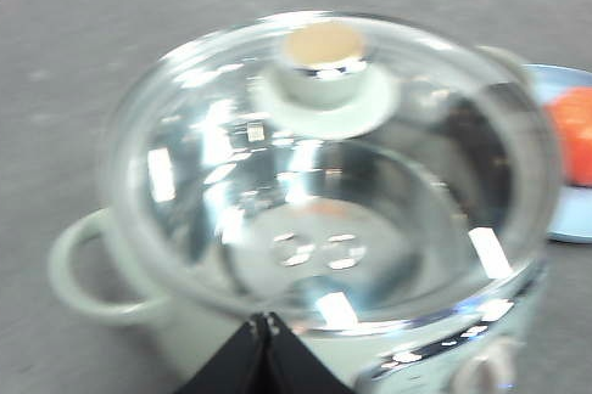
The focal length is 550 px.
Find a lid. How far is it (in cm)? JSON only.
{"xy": [336, 170], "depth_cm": 39.9}
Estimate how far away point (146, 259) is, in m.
0.264
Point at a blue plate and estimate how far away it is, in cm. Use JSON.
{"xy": [591, 215], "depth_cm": 41.9}
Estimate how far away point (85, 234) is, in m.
0.299
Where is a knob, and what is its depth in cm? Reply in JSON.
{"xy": [489, 371], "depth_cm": 26.7}
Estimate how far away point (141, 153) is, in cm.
32.6
